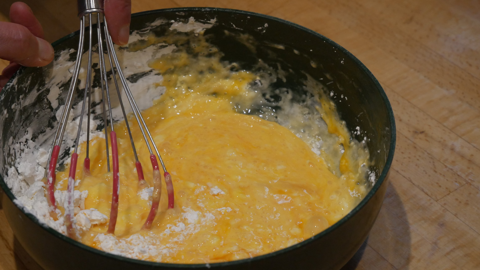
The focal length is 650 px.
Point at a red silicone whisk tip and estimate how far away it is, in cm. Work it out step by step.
Position in the image: (169, 189)
Edges: (167, 171), (172, 207)
Size in pixels = sqrt((172 - 167)^2 + (207 - 171)^2) = 36 px
Real size: about 2.3 cm
Depth = focal length * real size / size in pixels = 650 * 2.3 / 36 = 41.5 cm
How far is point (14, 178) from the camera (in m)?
0.406
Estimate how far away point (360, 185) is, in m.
0.431
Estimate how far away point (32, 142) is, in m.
0.439
